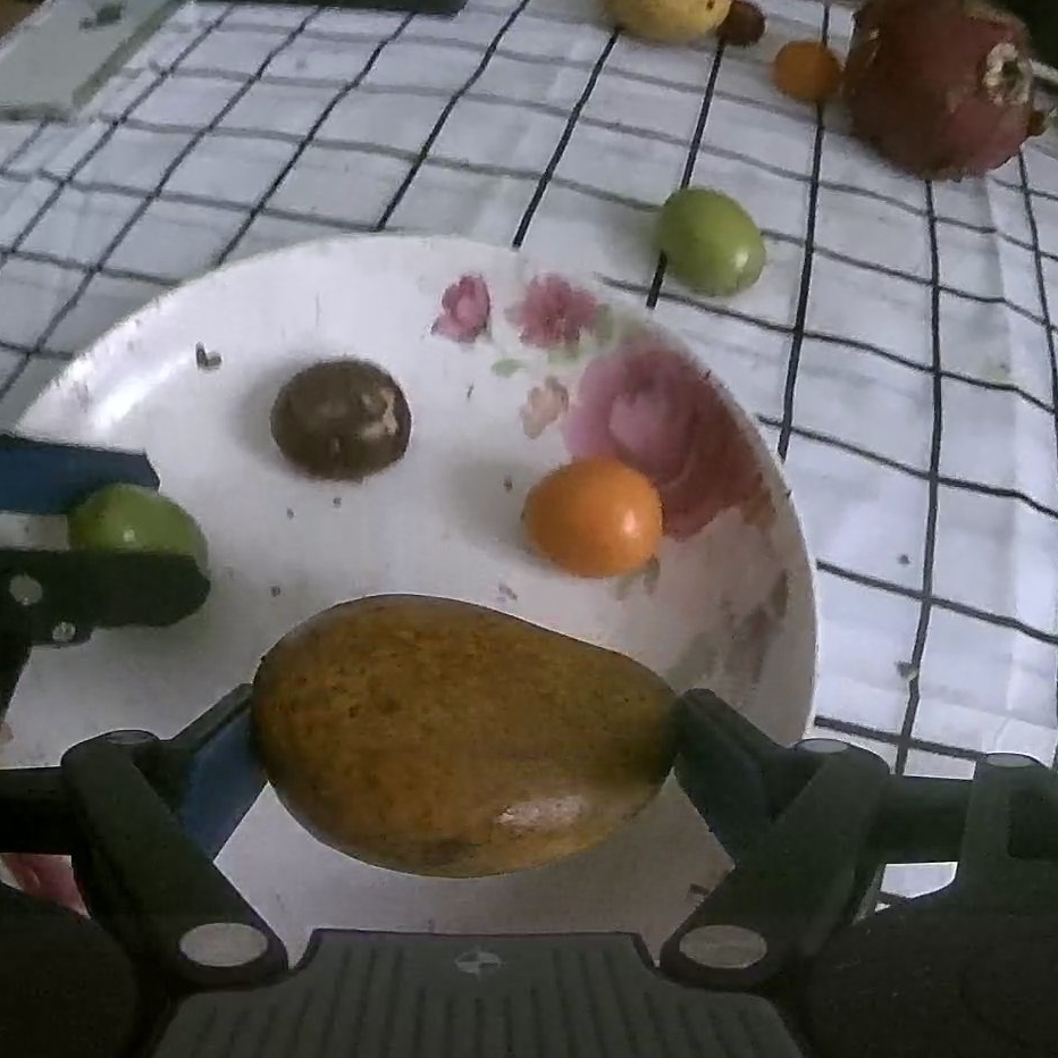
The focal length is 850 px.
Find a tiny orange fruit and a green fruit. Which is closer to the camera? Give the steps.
Tiny orange fruit: at (590, 513), depth ≈ 18.3 cm
Green fruit: at (711, 242), depth ≈ 23.4 cm
Depths: 18.3 < 23.4
Closer: tiny orange fruit
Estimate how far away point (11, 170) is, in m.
0.300
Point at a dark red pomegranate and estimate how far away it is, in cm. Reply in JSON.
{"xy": [938, 83], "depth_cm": 23.6}
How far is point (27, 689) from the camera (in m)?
0.182
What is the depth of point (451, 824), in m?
0.107
